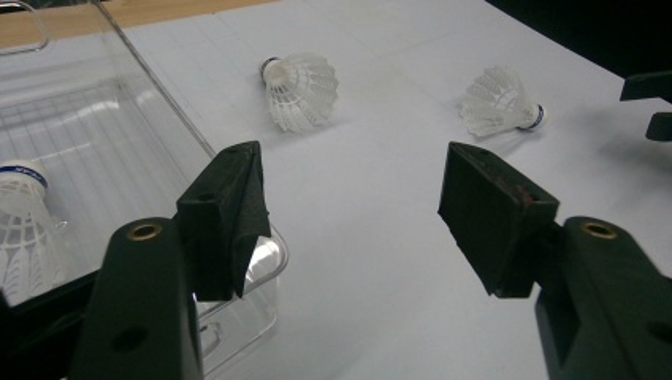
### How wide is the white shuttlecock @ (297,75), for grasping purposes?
Approx. 61 millimetres

